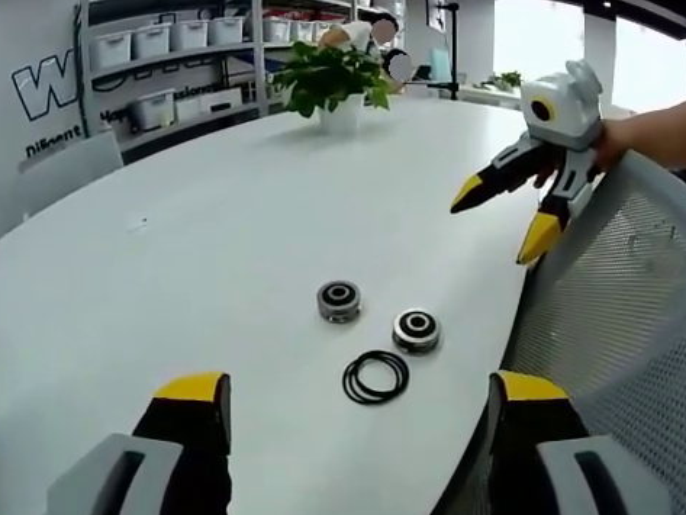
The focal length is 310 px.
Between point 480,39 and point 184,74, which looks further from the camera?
point 480,39

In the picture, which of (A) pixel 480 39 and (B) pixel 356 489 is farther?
(A) pixel 480 39

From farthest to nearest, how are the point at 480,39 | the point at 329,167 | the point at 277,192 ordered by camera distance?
the point at 480,39 → the point at 329,167 → the point at 277,192

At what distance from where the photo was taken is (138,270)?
367 mm

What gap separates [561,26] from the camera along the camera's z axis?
3.00 meters

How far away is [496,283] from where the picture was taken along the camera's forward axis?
310mm

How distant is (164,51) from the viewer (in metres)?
1.51

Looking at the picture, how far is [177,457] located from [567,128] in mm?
327

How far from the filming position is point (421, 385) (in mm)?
224

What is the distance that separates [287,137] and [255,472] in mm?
922

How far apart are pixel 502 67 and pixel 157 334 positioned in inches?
227.99

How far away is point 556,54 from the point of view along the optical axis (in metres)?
3.34

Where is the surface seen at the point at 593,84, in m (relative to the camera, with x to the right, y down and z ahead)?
(0.217, -0.149, 0.169)

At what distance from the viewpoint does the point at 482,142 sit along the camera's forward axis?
794 mm

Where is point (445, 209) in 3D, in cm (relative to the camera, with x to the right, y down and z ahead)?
(16.0, -7.4, 45.7)

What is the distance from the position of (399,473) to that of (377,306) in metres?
0.16

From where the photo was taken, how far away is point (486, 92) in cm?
279.8

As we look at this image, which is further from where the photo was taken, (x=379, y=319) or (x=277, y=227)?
(x=277, y=227)

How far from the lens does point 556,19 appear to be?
2.99m

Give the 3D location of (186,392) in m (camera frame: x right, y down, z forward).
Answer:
(-0.055, 0.047, 0.089)

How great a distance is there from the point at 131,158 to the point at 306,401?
107.02 inches

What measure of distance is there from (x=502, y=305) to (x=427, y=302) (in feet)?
0.26

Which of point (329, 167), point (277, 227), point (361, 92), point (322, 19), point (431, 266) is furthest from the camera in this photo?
point (322, 19)
